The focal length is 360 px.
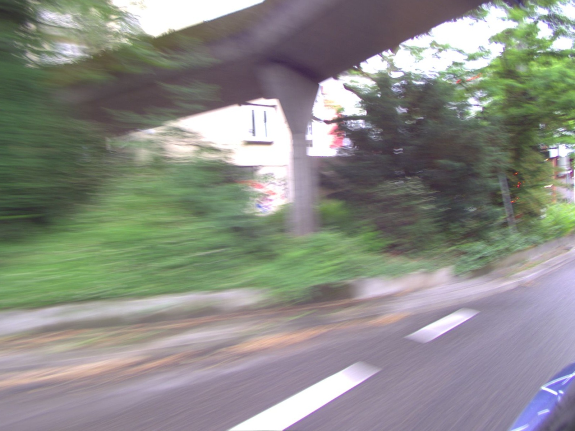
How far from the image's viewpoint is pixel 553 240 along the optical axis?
36.6 ft

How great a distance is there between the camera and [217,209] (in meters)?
5.40

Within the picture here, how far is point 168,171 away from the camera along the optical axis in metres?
5.91

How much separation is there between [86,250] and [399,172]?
729cm

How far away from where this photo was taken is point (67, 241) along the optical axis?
4.61m

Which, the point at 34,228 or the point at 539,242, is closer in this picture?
the point at 34,228

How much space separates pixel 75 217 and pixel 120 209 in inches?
32.4

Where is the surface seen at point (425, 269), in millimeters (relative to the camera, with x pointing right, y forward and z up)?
(2432, 6494, -923)

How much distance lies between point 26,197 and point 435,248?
7.77 m

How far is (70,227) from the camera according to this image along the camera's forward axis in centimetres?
492

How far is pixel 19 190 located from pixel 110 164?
2758 millimetres

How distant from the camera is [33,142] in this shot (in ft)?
14.2

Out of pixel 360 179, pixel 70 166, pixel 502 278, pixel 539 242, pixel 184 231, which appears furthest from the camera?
pixel 539 242

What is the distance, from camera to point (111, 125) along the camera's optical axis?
1046cm

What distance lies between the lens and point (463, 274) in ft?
23.8

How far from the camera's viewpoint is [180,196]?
502cm

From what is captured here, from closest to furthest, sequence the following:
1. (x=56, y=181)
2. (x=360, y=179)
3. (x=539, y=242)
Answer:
(x=56, y=181)
(x=360, y=179)
(x=539, y=242)

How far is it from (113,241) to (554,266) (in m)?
9.62

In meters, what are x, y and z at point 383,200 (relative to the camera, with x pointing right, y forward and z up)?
(2.22, 8.45, 0.35)

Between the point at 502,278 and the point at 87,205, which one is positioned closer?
the point at 87,205

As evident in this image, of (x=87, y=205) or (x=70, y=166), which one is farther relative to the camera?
(x=70, y=166)

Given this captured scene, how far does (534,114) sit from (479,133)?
14.1 ft

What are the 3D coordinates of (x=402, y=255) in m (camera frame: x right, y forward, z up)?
(2.49, 7.95, -0.85)
